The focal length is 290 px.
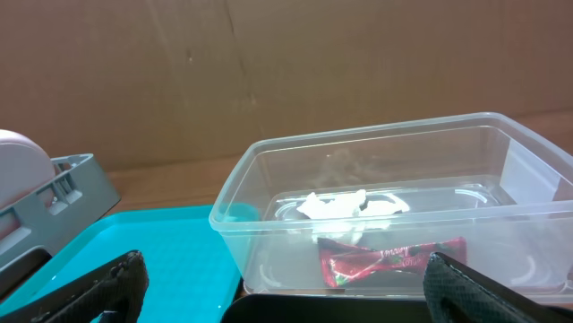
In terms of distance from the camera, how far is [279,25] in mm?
521

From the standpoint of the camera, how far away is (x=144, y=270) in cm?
9.5

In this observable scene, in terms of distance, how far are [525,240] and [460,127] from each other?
17.0 centimetres

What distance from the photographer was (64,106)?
66.2cm

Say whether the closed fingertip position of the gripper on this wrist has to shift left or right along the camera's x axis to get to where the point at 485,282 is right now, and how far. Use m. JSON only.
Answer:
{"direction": "right", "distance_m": 0.050}

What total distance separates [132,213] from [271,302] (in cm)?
34.3

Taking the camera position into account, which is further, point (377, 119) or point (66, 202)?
point (377, 119)

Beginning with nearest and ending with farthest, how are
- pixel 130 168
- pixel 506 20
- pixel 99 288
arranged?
pixel 99 288 < pixel 506 20 < pixel 130 168

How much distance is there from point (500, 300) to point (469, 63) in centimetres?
57.1

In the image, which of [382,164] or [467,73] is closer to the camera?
[382,164]

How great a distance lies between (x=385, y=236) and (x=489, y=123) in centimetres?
22.1

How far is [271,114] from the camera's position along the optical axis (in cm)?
60.3

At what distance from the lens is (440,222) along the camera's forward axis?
214 mm

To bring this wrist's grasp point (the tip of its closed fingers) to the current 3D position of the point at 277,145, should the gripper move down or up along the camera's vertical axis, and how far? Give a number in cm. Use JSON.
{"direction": "up", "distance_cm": 5.5}

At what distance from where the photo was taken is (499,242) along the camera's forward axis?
8.80 inches

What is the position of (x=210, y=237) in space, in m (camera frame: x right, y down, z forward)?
(-0.103, 0.109, 0.410)

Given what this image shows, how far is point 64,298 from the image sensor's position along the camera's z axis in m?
0.06

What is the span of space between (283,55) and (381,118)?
231 millimetres

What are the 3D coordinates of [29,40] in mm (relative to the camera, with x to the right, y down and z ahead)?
(-530, -249, 600)

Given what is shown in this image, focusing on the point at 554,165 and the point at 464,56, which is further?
the point at 464,56

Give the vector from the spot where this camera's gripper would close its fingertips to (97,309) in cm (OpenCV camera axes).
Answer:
(-4.6, 0.2, -2.3)

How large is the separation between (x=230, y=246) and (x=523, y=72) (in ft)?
1.92

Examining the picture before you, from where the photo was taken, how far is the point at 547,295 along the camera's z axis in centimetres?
24.2

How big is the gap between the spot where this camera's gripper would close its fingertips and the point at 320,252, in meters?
0.17

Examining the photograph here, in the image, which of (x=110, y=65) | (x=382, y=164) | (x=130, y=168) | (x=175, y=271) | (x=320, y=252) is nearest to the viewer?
(x=320, y=252)

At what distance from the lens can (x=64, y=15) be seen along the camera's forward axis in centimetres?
56.6

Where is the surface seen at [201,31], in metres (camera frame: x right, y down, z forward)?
(-0.154, -0.241, 0.543)
